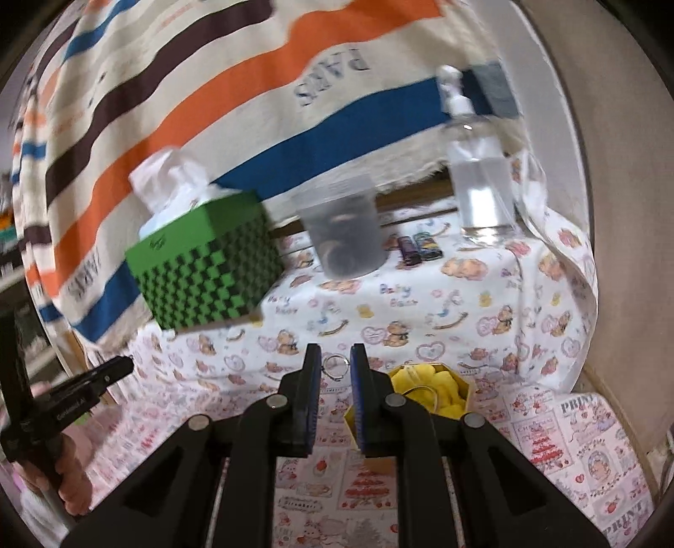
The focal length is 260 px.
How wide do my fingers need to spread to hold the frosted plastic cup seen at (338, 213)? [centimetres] 7.7
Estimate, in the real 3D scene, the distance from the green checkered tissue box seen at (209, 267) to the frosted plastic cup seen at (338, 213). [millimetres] 149
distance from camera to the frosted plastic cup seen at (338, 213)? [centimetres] 25.6
